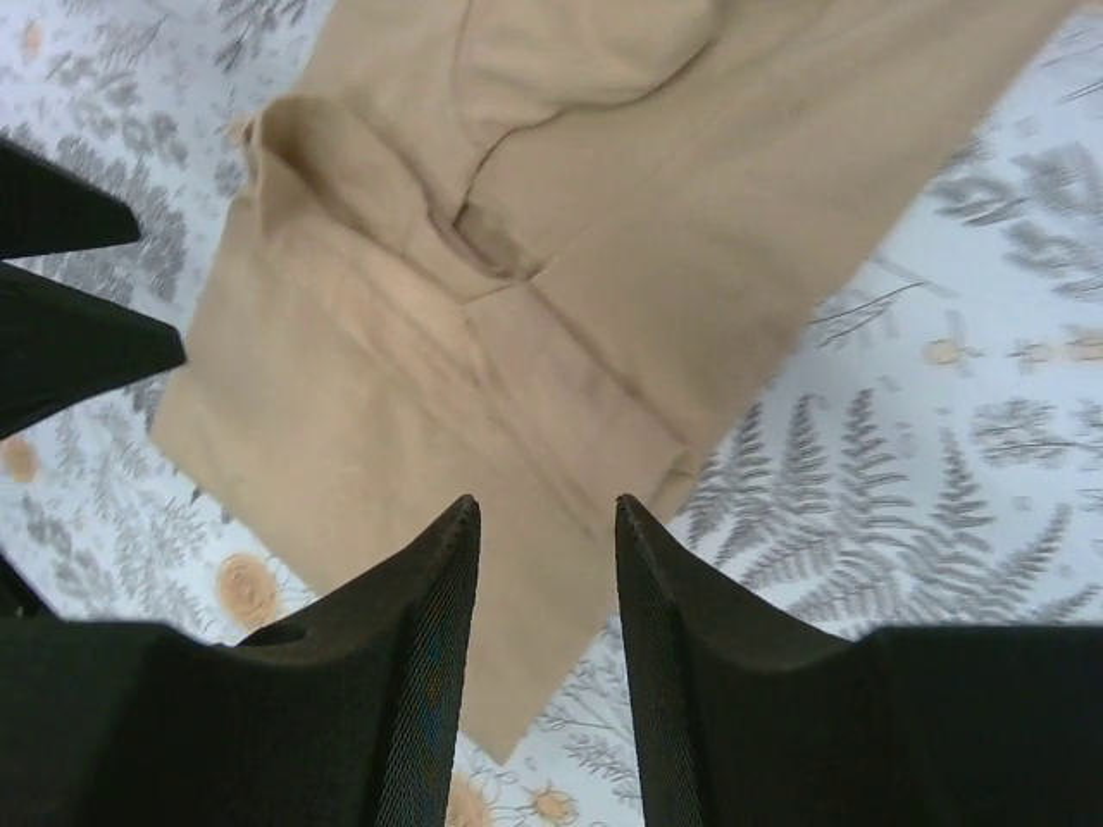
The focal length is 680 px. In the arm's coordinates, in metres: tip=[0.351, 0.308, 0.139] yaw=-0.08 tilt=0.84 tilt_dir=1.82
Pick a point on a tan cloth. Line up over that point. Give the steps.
Tan cloth: pixel (667, 176)
Where the gripper would land: (640, 453)
Error right in the image ≈ 0.004 m
Error up in the image ≈ 0.101 m
Image right, in the arm's axes = (cos(yaw), sin(yaw)) = (cos(-0.08), sin(-0.08)) = (0.997, -0.080)
Image up, in the arm's axes = (-sin(yaw), cos(yaw)) = (0.080, 0.997)
Move = error right × image right + error up × image up = 0.004 × (0.997, -0.080) + 0.101 × (0.080, 0.997) = (0.012, 0.100) m
Goal = tip + move = (0.351, 0.308) + (0.012, 0.100) = (0.363, 0.408) m
Distance to move = √(0.012² + 0.100²) = 0.101 m
Lined up before moving (within 0.02 m)? 0.101 ≥ 0.02, so no
